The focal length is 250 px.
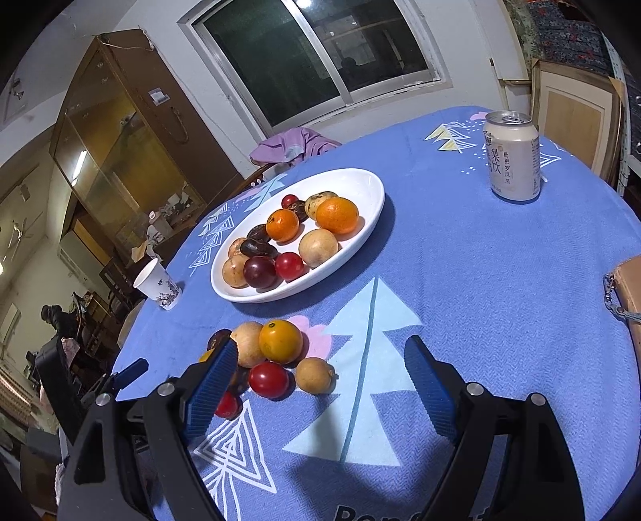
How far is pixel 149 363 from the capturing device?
0.32 meters

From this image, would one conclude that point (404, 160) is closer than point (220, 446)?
No

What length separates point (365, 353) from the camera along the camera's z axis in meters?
0.18

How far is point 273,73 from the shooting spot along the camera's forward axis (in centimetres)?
108.5

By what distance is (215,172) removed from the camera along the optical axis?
1.26 metres

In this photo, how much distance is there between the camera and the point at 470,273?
0.18 metres

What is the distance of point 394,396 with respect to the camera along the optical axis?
147mm

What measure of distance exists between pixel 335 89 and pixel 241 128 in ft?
1.97

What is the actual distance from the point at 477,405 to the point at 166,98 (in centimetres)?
160.8

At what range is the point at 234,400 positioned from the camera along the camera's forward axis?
195 mm

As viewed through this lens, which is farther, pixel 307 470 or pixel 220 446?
pixel 220 446

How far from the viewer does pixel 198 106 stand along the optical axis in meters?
1.11

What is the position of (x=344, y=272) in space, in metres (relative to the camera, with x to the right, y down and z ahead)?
(0.022, -0.001, 0.253)

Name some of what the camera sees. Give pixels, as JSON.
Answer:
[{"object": "clasp", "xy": [609, 294]}]

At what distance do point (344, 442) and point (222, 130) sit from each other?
1.61 metres

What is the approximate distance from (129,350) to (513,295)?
604 millimetres

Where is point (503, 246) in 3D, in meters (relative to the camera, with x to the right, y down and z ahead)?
(0.163, -0.025, 0.178)

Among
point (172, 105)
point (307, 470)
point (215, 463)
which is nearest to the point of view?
point (307, 470)
